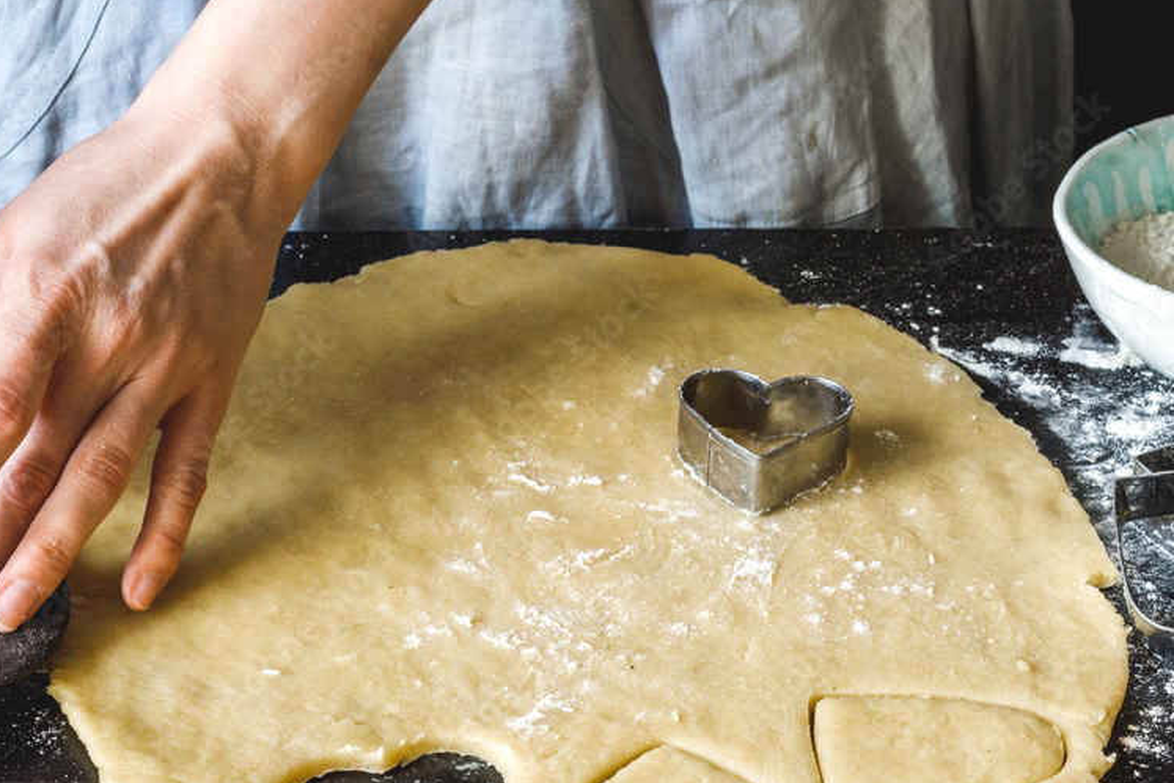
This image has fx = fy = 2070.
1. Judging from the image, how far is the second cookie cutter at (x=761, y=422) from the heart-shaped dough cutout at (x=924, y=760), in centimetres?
15.5 cm
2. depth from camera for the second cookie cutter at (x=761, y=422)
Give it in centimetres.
65.3 cm
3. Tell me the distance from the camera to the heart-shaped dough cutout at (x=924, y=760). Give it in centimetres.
52.4 cm
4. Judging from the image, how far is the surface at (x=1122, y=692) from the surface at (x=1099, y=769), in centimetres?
3.0 cm
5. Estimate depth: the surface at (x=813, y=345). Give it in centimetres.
69.0 cm
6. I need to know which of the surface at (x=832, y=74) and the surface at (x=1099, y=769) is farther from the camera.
the surface at (x=832, y=74)
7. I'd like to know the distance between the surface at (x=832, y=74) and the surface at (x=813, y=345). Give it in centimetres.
11.2 cm
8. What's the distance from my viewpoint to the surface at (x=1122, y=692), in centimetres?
54.4 cm
